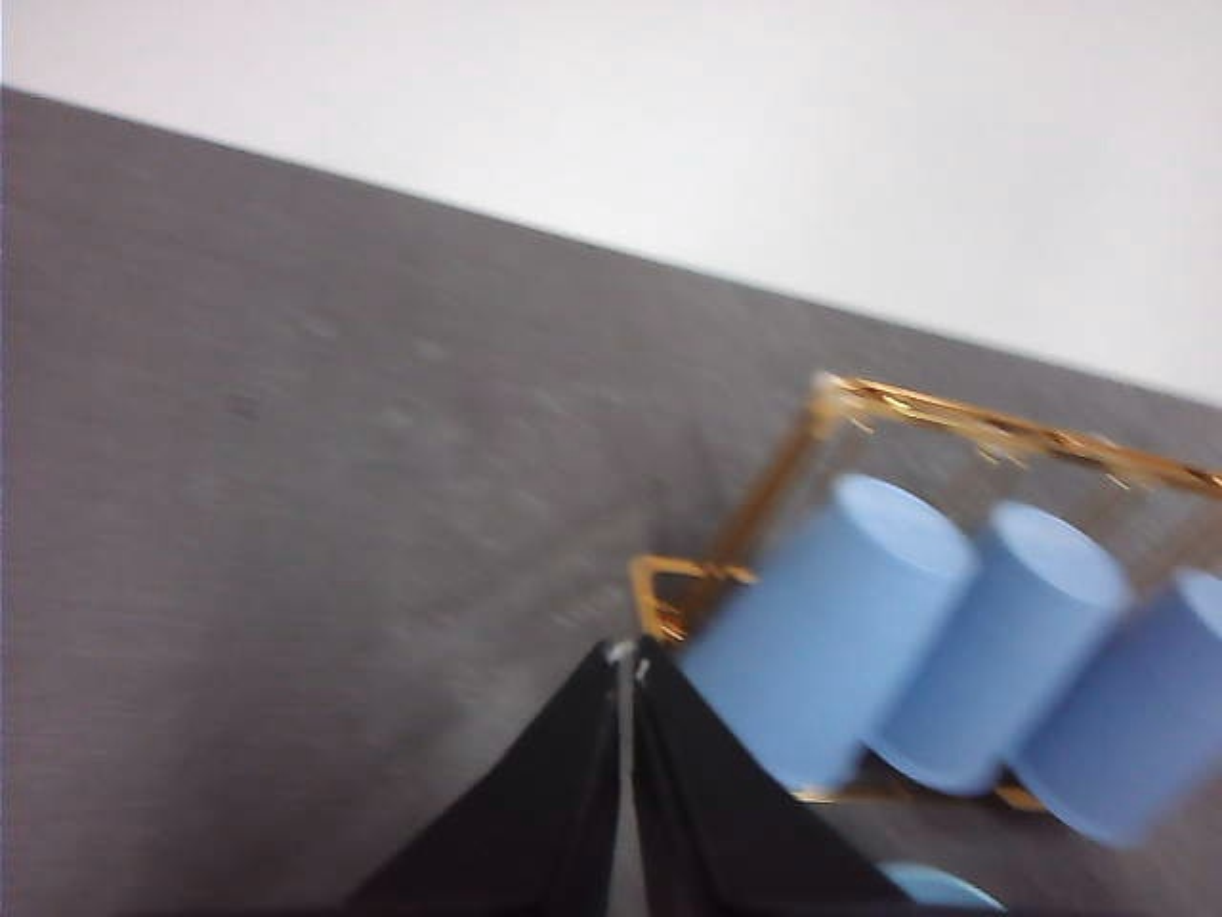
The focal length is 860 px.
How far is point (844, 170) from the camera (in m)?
0.727
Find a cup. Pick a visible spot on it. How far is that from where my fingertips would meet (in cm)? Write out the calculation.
Where the fingertips would meet: at (632, 668), depth ≈ 12.3 cm
Cup: at (804, 658), depth ≈ 32.6 cm
Ahead = object depth - fingertip depth = 32.6 - 12.3 = 20.3 cm
Right of the fingertips ≈ 6.6 cm
Down from the fingertips ≈ 4.5 cm
Straight-line distance = √(ahead² + right² + down²) = √(20.3² + 6.6² + 4.5²) = 21.8 cm
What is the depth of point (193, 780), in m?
0.313
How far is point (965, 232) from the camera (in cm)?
78.3
